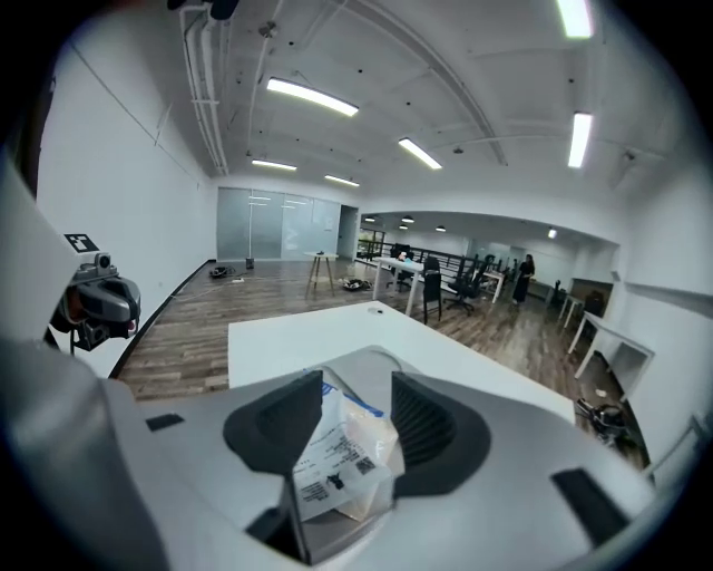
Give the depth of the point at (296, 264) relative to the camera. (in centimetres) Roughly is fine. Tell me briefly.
The z-distance from the camera to the point at (296, 264) is 491 centimetres.
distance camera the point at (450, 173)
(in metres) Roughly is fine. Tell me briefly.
The estimated depth of the point at (450, 173) from the camera is 3.50 metres.
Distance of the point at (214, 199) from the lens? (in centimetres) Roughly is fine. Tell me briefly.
Measured from the camera, the point at (214, 199) is 357 centimetres away.
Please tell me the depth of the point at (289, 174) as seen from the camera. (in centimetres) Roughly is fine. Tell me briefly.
The range from the camera to the point at (289, 174) is 452 centimetres.
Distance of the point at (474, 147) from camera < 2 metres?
no
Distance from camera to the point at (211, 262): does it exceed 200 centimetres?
yes
